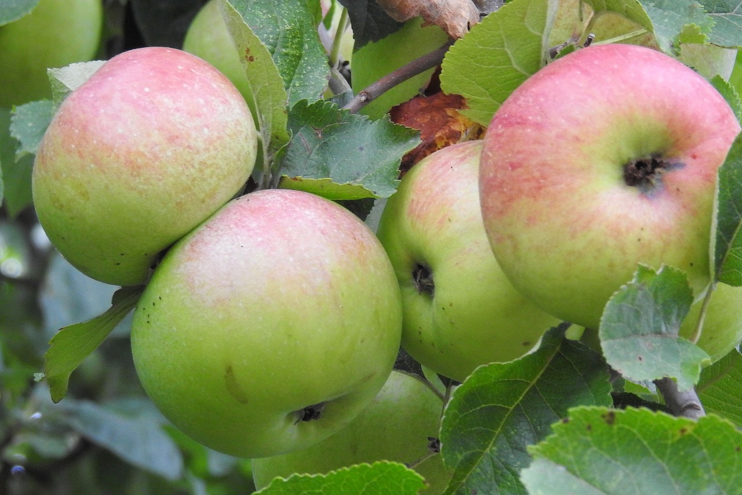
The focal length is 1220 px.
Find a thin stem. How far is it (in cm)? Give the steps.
Position in the image: (397, 78)
Edge pixels: (345, 108), (453, 43)
Size in the image = sqrt((453 - 345)**2 + (108 - 43)**2) = 126 px
Real size ~ 4.4 cm
Distance from the camera = focal length * real size / size in the image = 1220 * 4.4 / 126 = 42.6 cm
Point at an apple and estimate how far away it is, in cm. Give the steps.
Position in the image: (269, 325)
Edge pixels: (164, 415), (371, 234)
Size in the image = sqrt((371 - 164)**2 + (415 - 234)**2) = 275 px
Real size ~ 7.8 cm
Distance from the camera = focal length * real size / size in the image = 1220 * 7.8 / 275 = 34.6 cm
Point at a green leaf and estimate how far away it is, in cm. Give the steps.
Position in the image: (352, 481)
Edge pixels: (257, 492), (421, 477)
Size in the image = sqrt((421 - 257)**2 + (492 - 477)**2) = 165 px
Real size ~ 4.5 cm
Distance from the camera = focal length * real size / size in the image = 1220 * 4.5 / 165 = 33.3 cm
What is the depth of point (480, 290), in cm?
35.4
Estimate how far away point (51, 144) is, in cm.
35.3
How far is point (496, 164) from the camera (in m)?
0.328
